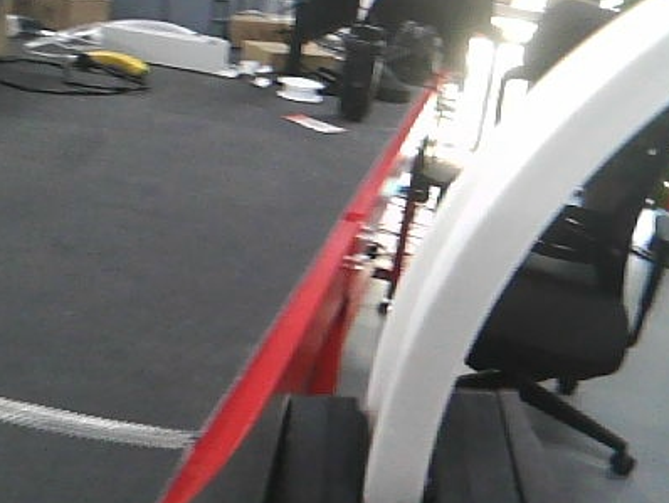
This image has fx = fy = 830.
Going straight from the PVC pipe seen at (431, 300) to the counter seen at (61, 266) covers 93.4 centimeters.
Going straight from the surface at (83, 416) to the black office chair seen at (565, 300) covers 140.9 centimeters.
Going straight from the surface at (273, 125) to the surface at (74, 121) covers 37.1 centimeters.
Going straight from the surface at (123, 357) to the surface at (320, 142) covers 83.8 centimeters.
Going straight from the surface at (34, 251) to the surface at (145, 364) covers 27.8 centimeters.
The z-distance from the camera to the black office chair seen at (565, 300) is 191.8 centimeters.
